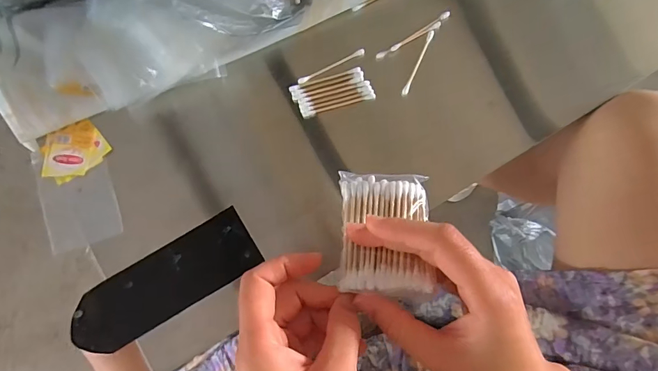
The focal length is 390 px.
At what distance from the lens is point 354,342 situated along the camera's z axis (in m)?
0.215

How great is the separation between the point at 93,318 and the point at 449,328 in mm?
315

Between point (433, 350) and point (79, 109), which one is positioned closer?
point (433, 350)

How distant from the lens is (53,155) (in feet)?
1.224

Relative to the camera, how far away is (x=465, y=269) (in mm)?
206

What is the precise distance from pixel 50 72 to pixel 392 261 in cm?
36.9

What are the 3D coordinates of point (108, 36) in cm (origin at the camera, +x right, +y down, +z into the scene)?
(-20.5, -13.8, 36.5)

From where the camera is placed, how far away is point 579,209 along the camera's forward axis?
1.224 feet

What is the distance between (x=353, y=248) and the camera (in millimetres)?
247

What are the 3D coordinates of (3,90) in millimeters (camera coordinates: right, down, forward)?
(-312, -91, 377)

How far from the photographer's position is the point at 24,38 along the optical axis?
383 millimetres

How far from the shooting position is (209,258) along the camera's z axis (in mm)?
362

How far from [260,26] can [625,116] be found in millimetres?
341

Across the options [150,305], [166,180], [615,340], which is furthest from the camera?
[166,180]

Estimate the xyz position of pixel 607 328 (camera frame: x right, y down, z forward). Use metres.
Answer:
(0.225, 0.115, 0.318)

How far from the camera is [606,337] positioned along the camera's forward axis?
0.310 m

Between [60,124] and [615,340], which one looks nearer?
[615,340]

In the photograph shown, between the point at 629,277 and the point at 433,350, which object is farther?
the point at 629,277

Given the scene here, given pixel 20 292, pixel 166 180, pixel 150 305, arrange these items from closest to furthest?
pixel 150 305 < pixel 166 180 < pixel 20 292

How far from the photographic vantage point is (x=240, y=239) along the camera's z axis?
364 mm

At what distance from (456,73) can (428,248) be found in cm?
23.5

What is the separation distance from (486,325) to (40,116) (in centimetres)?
42.1

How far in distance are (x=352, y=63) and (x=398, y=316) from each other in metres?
0.255
